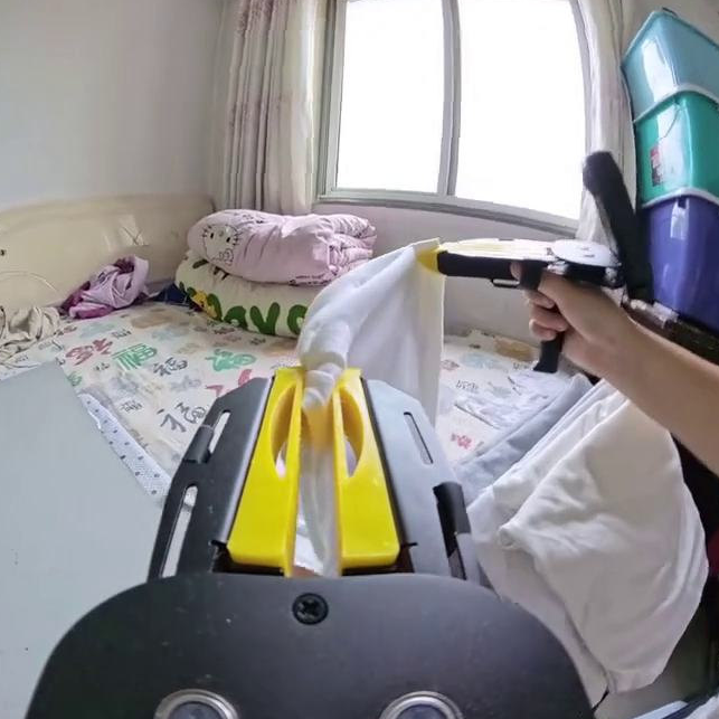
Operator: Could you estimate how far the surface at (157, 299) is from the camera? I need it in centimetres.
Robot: 147.0 cm.
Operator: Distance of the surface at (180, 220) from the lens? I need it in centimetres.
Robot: 176.8 cm.
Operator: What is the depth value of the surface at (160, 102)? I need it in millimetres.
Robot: 1329 mm.
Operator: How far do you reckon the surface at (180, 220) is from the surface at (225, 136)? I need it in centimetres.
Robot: 63.5 cm.
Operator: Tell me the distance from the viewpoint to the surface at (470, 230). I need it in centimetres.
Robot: 137.0 cm.
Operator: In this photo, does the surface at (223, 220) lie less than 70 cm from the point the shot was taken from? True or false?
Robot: False.
